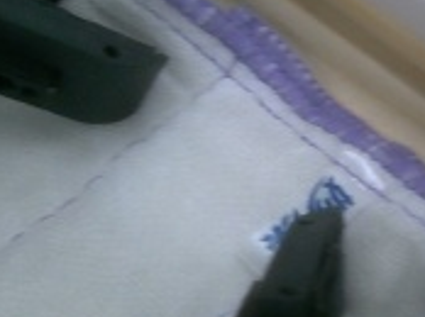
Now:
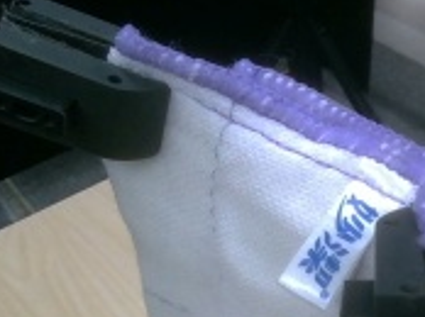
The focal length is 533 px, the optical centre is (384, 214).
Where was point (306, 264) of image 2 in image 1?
moved
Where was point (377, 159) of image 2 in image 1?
moved
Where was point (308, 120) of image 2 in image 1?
moved
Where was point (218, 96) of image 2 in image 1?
moved
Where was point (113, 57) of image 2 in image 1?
moved
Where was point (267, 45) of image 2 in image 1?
out of view
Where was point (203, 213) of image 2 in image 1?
moved
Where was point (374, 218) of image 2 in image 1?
moved
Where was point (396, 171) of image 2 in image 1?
moved
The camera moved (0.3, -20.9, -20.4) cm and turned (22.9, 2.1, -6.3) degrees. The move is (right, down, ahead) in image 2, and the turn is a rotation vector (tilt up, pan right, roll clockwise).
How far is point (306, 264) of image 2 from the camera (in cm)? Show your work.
Same point in image 1: it moved, so can't triangulate
Depth by eye ≈ 10.5 cm
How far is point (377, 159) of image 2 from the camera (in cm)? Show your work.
Same point in image 1: it moved, so can't triangulate
Depth by eye ≈ 10.4 cm
